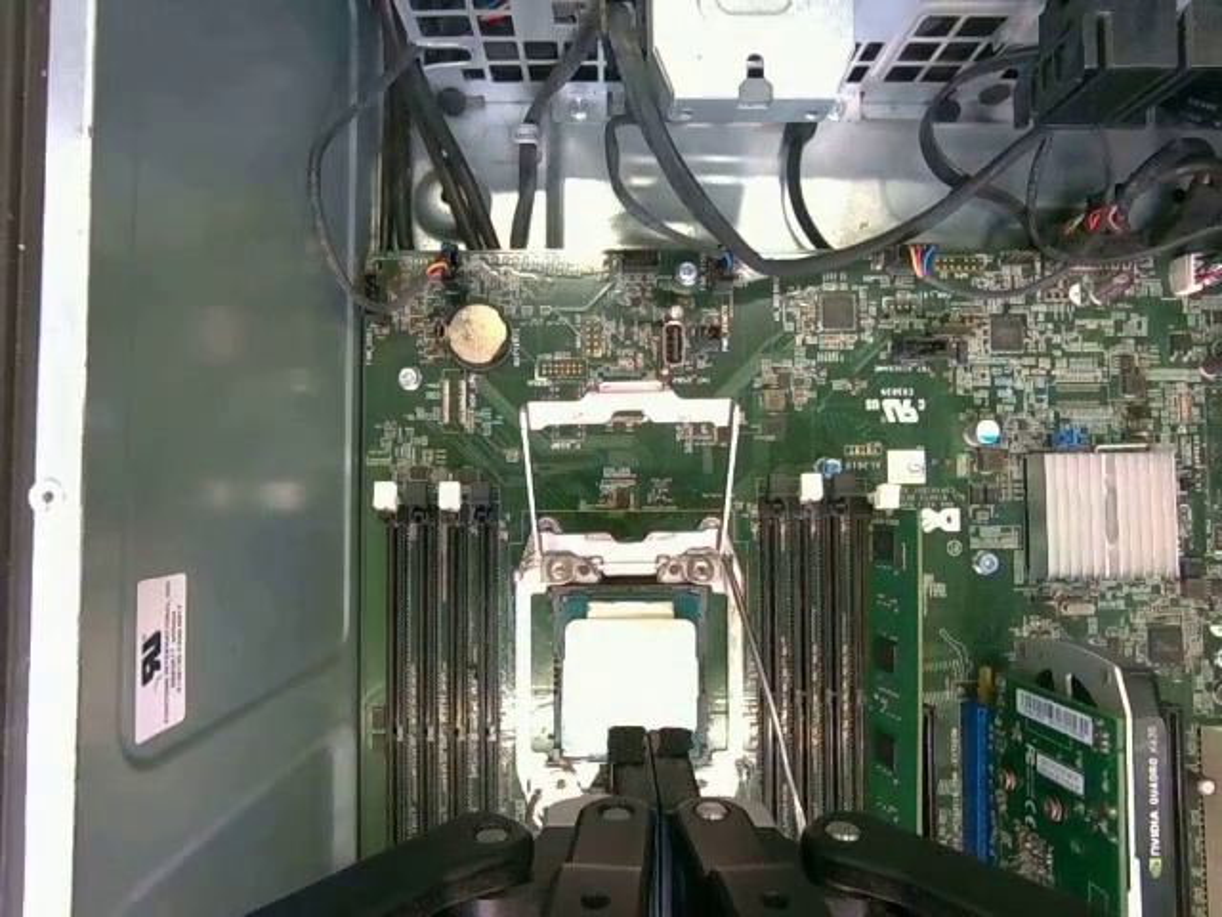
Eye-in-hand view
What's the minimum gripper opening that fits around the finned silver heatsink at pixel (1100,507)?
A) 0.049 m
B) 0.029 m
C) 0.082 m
A
